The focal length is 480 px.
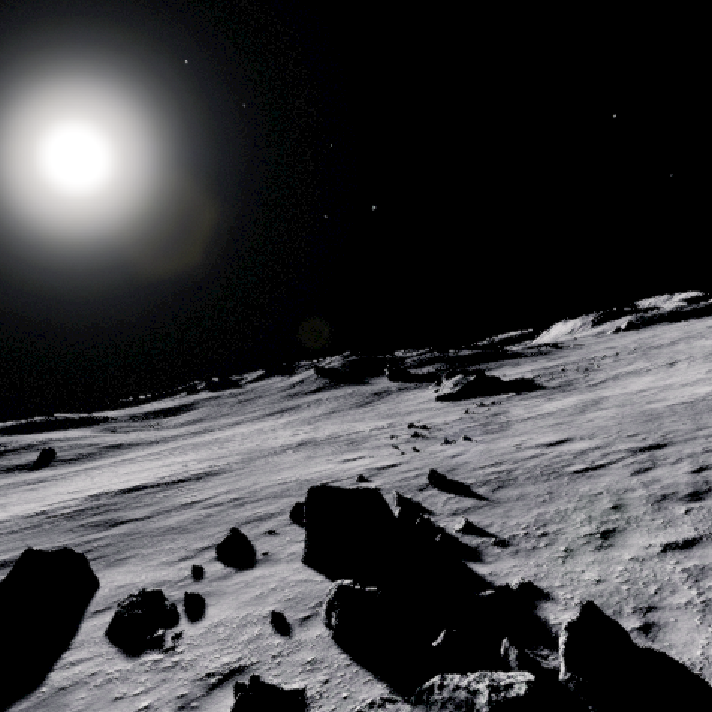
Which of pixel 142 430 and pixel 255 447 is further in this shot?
pixel 142 430

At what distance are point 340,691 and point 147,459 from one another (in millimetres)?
33486

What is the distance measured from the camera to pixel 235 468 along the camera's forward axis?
22.4 metres

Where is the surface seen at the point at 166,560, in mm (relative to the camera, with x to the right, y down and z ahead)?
(-4102, 4508, 10408)

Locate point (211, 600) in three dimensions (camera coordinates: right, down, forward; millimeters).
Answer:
(-2320, 3996, 7650)

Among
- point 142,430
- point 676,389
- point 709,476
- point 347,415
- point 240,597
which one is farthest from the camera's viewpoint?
point 142,430

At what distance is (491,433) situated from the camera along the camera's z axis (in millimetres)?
18841

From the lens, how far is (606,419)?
16.9m

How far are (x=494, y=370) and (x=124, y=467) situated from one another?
4818cm

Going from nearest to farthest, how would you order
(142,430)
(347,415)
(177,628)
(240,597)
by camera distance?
(177,628) < (240,597) < (347,415) < (142,430)

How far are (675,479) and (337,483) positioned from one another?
30.3ft

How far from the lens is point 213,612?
23.5ft

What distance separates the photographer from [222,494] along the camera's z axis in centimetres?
1692

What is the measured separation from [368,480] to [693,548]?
9459 mm

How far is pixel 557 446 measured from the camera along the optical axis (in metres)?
14.3

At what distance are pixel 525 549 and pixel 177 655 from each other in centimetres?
516

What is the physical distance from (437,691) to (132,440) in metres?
61.5

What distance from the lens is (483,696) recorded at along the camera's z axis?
3745 mm

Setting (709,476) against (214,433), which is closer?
(709,476)

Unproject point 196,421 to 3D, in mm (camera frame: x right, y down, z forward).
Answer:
(-24268, 10425, 74248)

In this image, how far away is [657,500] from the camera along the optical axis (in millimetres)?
8294

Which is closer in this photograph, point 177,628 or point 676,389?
point 177,628

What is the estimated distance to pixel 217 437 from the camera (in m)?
44.1
